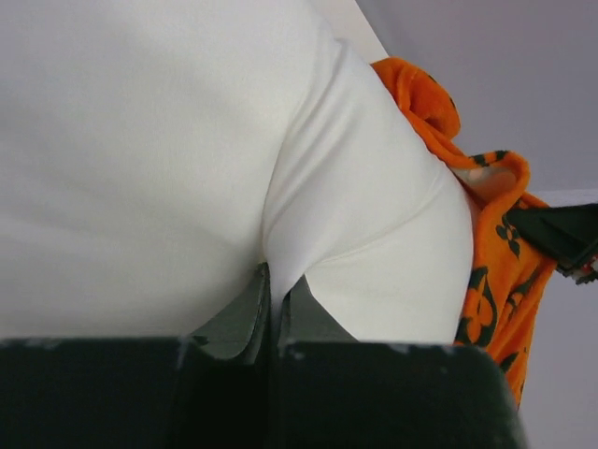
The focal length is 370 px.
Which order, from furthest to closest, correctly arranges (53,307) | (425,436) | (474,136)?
(474,136) → (53,307) → (425,436)

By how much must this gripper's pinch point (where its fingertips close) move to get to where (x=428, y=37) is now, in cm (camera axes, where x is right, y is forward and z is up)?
(21.5, 43.1, 32.1)

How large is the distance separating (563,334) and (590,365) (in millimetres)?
69

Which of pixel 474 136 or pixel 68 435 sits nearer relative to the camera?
pixel 68 435

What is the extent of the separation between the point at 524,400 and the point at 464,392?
0.95m

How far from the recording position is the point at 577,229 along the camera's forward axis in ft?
1.12

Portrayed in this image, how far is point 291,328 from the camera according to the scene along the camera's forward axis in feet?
0.27

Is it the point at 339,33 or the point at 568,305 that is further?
the point at 568,305

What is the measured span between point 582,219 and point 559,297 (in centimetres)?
57.9

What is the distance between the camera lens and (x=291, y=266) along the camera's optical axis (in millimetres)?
137

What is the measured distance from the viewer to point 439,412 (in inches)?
1.15

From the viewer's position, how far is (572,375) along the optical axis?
2.436 ft

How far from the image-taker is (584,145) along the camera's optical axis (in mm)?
702

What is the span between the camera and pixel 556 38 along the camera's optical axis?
1.703 ft

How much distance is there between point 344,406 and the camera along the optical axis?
2.9 cm

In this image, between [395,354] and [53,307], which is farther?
[53,307]

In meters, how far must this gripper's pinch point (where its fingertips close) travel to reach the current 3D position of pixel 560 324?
0.88

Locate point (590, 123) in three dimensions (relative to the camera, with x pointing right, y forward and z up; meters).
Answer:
(0.523, 0.648, 0.187)

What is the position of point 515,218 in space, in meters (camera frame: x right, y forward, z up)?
(0.212, 0.354, 0.010)

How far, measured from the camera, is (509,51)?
1.840ft

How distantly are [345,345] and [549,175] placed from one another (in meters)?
0.98

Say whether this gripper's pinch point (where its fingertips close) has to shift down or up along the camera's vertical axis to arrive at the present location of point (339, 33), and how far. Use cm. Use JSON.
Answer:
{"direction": "up", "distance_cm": 26.6}

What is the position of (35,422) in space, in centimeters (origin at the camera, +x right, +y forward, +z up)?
(-2.1, 2.9, -1.5)

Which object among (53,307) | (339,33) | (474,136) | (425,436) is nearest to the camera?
(425,436)

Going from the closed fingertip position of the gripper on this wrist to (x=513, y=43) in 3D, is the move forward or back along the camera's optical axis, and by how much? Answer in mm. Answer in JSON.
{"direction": "forward", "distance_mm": 396}

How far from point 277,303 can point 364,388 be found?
7.2 centimetres
